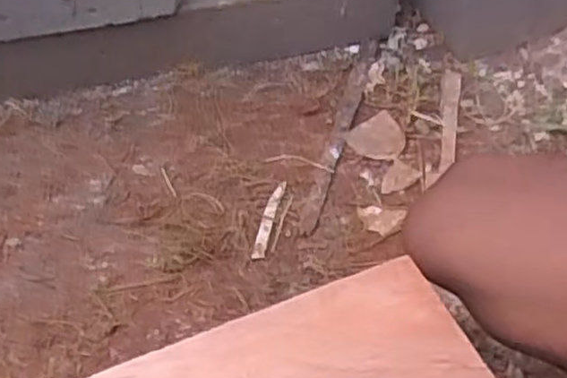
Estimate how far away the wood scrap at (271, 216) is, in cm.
81.4
